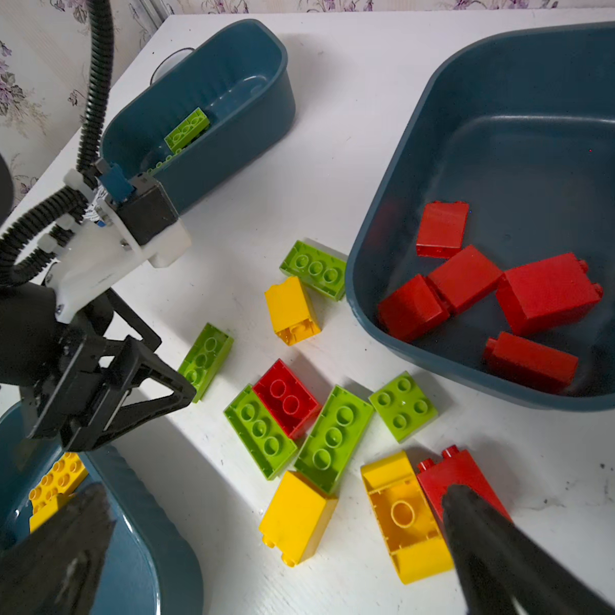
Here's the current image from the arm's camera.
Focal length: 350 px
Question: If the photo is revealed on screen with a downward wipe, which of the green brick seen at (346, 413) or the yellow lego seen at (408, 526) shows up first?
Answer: the green brick

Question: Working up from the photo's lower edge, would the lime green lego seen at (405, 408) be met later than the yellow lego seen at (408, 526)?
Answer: yes

